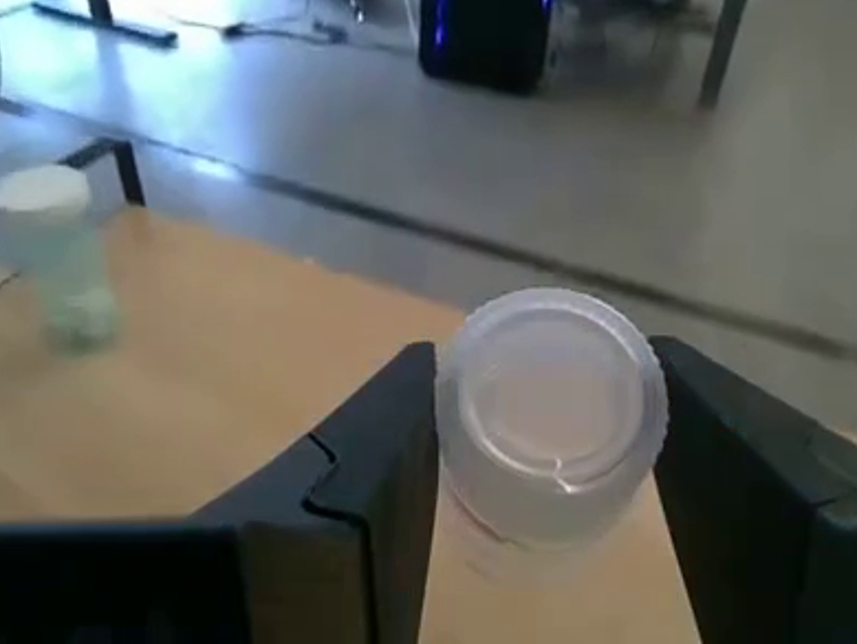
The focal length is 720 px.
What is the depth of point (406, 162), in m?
2.348
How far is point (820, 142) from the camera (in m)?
2.678
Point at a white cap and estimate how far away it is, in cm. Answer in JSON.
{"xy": [549, 382], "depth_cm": 9.5}
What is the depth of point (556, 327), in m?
0.098
